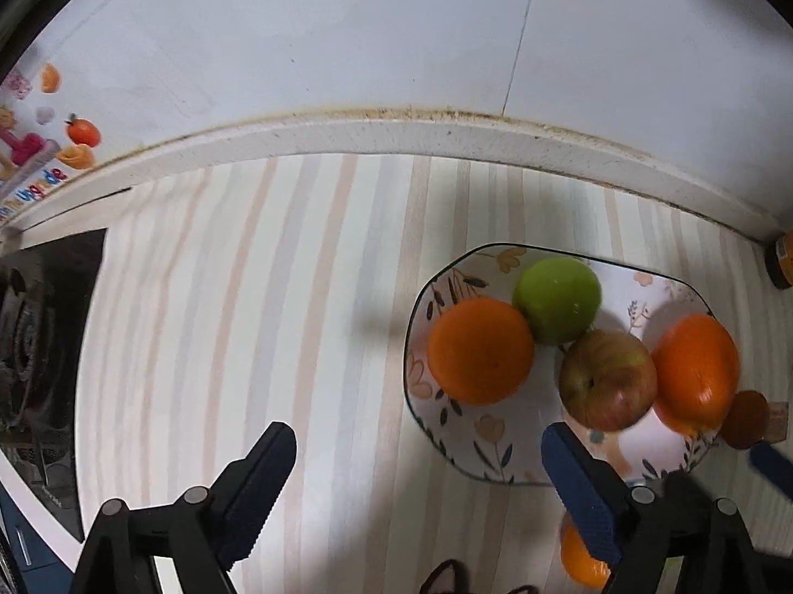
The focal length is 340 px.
**Question:** Splitting the image down the middle and listing items per half, on which half's list, left or right, does the green apple located at [558, 291] appear?
1. left 2. right
**Answer:** 2

**Question:** Suppose a camera move to centre the brownish apple located at [607, 383] is too small. Which side of centre will the brownish apple located at [607, 383] still be on, left or right?
1. right 2. left
**Answer:** 1

**Question:** Would a block dropped immediately to the image-left of the small orange located at [480, 345] crowd the space between the small orange located at [480, 345] and the brownish apple located at [607, 383]?
1. no 2. yes
**Answer:** 1

